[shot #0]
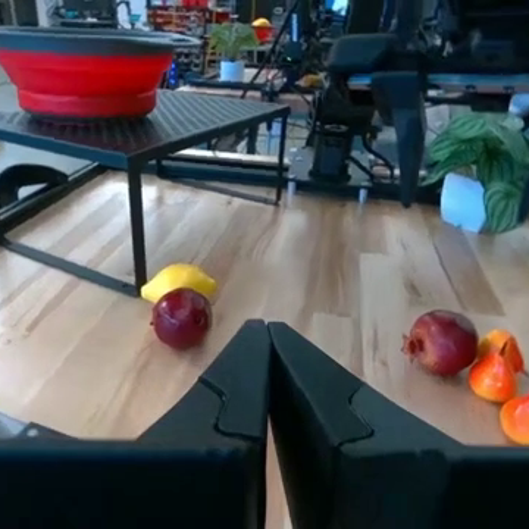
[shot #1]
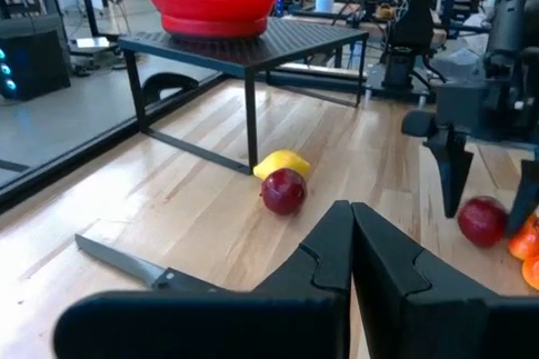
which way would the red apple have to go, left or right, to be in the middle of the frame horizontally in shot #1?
Left.
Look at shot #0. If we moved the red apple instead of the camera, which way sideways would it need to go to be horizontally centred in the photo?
Right.
